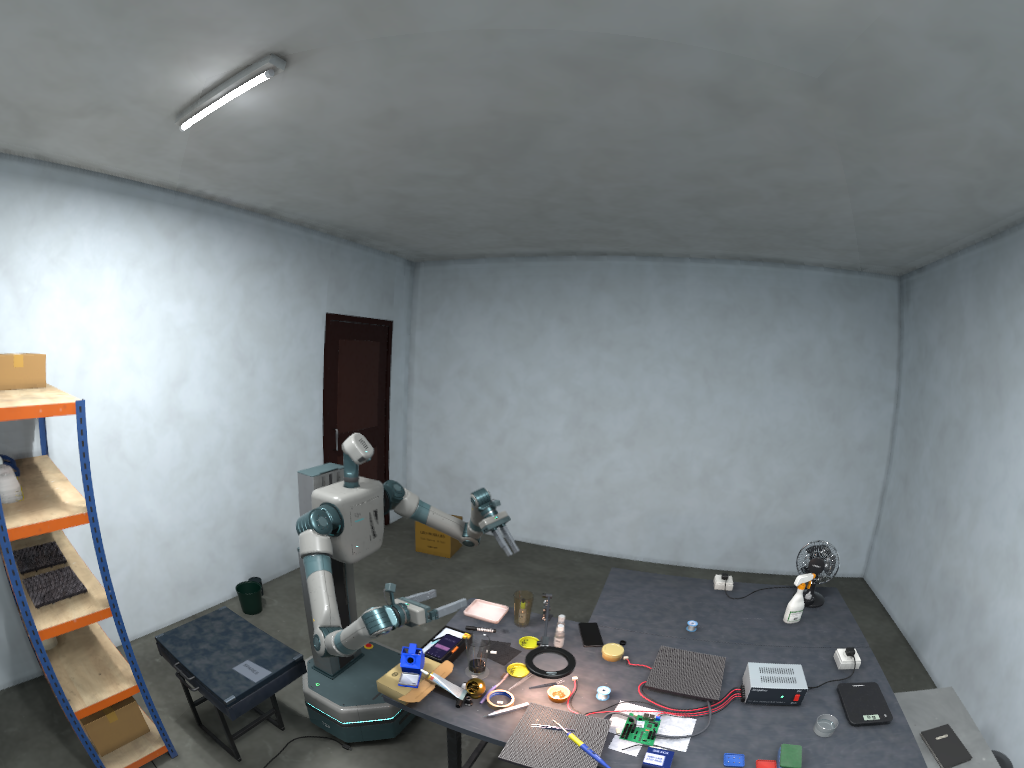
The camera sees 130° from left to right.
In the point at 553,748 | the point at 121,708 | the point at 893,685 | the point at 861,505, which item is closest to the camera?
the point at 553,748

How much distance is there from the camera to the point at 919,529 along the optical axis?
7.258ft

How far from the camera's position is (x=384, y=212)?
2786mm

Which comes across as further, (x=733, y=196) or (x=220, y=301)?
(x=220, y=301)

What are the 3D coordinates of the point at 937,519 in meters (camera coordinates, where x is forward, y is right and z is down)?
(1.996, 2.878, 0.916)

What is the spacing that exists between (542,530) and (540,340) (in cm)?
177.7

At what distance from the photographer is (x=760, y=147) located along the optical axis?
1.469 meters

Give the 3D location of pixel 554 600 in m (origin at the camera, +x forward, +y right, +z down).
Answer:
(3.090, 0.316, 1.608)

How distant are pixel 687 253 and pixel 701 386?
1.105m

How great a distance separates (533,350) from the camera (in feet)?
13.383

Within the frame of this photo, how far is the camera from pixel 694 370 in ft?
11.693

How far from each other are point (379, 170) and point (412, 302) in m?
2.515

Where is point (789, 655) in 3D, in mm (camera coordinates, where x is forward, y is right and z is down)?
(1254, 1036, 1014)

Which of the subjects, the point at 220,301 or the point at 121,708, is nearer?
the point at 121,708

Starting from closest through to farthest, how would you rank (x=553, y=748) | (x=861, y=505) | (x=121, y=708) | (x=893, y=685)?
(x=553, y=748) → (x=121, y=708) → (x=893, y=685) → (x=861, y=505)

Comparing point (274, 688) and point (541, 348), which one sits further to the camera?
point (541, 348)

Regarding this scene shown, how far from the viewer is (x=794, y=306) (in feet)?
10.547

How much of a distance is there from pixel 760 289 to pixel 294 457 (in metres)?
3.977

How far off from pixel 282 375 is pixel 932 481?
4779mm

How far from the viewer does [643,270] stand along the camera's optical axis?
3681 millimetres

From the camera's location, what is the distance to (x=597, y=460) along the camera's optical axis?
3.903 m

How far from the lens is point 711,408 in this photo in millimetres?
3522

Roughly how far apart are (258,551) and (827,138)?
4.068m
